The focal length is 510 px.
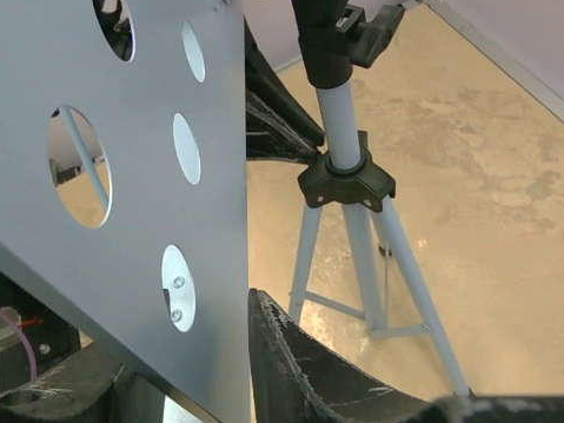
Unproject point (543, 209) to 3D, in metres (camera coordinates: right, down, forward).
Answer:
(0.305, -0.002, 0.647)

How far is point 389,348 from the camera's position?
58.8 centimetres

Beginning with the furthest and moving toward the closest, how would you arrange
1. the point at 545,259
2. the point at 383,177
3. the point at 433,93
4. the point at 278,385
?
1. the point at 433,93
2. the point at 545,259
3. the point at 383,177
4. the point at 278,385

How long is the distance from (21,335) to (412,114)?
64.9cm

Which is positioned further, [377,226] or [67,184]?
[67,184]

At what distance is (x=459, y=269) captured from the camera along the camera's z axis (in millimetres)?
625

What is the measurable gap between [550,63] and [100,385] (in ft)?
2.631

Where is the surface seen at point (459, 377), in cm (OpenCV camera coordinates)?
(17.6, 16.7, 53.1)

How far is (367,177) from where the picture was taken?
341 mm

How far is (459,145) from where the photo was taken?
72.6 cm

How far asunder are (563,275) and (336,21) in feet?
1.537

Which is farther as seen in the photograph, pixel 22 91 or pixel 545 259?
pixel 545 259

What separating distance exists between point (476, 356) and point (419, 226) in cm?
17.3

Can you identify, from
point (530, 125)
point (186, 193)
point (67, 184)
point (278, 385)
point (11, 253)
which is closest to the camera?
point (11, 253)

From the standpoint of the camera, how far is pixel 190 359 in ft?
0.346

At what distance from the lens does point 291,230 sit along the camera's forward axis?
0.706 metres

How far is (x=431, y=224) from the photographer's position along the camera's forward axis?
0.667 meters

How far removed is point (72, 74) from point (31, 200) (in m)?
0.032

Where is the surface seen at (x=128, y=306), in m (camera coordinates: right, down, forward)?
(-0.026, 0.016, 0.085)

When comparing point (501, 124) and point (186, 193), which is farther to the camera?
point (501, 124)

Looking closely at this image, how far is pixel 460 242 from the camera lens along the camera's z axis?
64.5cm

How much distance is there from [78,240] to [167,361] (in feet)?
0.105

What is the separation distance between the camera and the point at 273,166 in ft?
2.552
